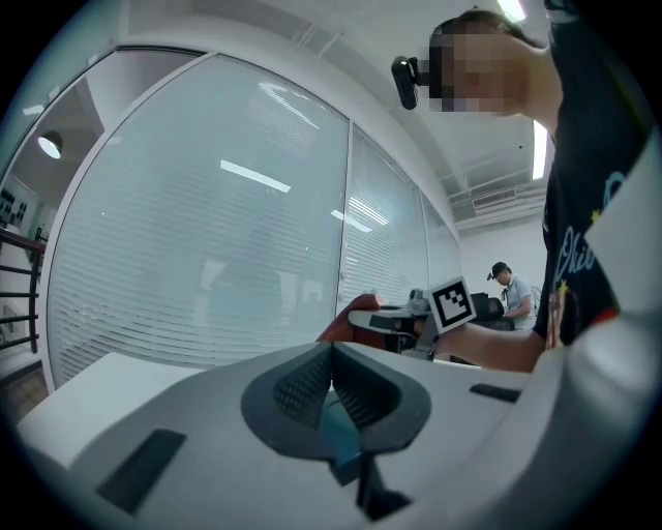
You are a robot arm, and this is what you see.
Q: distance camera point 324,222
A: Its depth is about 68.0 cm.
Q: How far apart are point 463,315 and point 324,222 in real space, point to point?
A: Estimated: 60.9 cm.
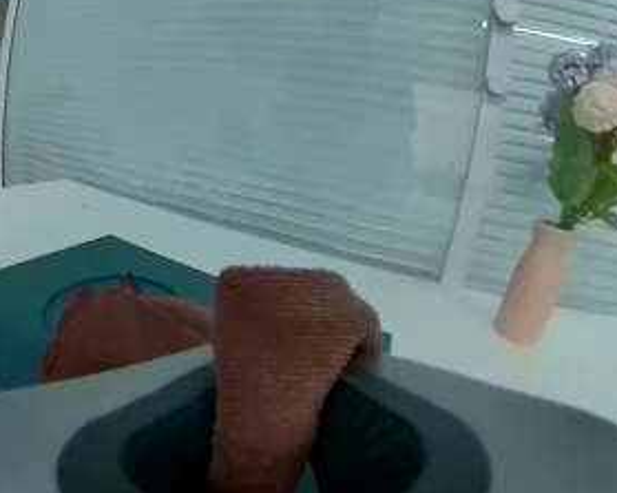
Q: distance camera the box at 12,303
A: Its depth is about 15.4 cm.
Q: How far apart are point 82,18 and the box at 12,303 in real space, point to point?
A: Estimated: 70.9 cm.
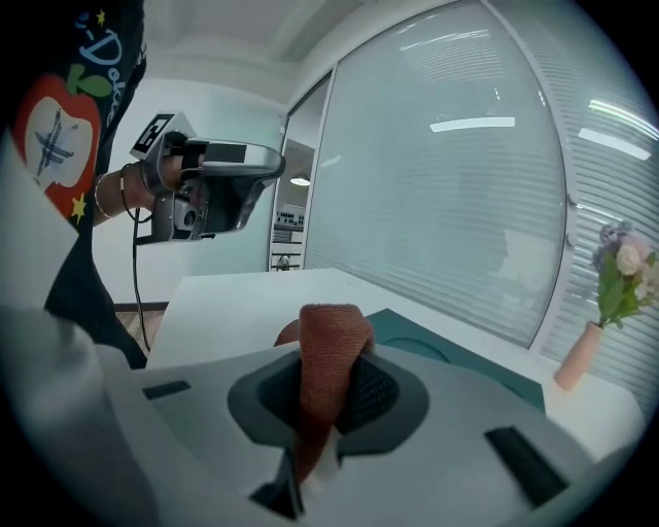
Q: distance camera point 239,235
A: Its depth is about 148.5 cm.
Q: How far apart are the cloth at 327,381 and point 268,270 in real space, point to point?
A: Estimated: 188.0 cm.
